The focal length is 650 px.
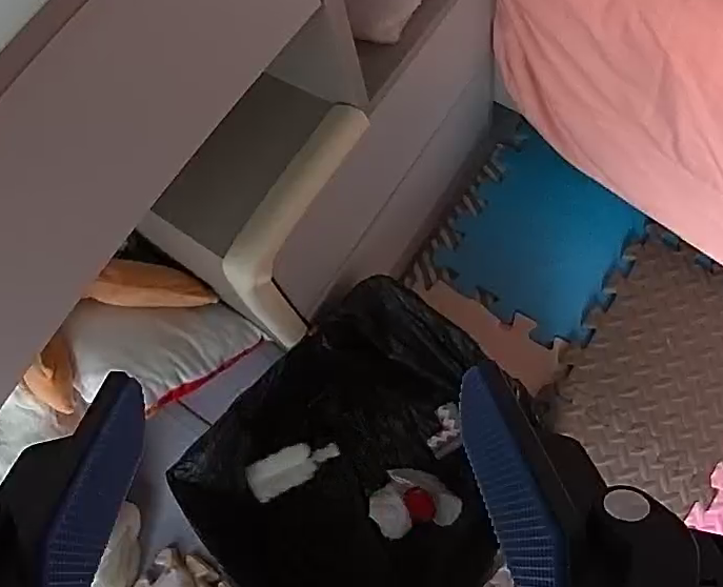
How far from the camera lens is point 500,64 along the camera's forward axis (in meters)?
0.788

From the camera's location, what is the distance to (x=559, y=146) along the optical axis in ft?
2.772

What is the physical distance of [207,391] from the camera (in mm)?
921

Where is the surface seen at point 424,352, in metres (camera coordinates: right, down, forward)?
(0.074, 0.070, 0.757)

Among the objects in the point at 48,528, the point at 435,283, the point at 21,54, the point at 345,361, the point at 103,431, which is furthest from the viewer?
the point at 435,283

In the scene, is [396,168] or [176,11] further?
[396,168]

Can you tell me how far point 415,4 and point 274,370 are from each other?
0.419 meters

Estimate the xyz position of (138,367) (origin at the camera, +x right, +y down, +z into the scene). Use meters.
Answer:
(-0.282, 0.099, 0.788)

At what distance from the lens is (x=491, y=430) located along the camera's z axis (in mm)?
106

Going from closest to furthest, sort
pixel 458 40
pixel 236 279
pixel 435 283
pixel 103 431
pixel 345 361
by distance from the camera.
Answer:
pixel 103 431, pixel 236 279, pixel 458 40, pixel 345 361, pixel 435 283

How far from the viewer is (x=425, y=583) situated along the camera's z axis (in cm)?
75.4

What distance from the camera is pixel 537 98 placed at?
0.795 meters

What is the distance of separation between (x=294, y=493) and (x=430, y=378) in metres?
0.234

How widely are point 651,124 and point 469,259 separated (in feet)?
1.149

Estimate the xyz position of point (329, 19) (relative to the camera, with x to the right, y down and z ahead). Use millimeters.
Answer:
(-22, -206, 456)

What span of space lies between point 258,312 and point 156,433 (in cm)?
42.1

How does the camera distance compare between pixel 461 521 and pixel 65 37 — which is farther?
pixel 461 521

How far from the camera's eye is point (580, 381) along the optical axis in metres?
0.865

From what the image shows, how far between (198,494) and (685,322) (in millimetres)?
699

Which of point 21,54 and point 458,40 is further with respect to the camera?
point 458,40

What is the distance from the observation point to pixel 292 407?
79.5 cm

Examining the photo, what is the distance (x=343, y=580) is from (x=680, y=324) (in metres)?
0.582

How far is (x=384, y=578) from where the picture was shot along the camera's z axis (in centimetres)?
76.8
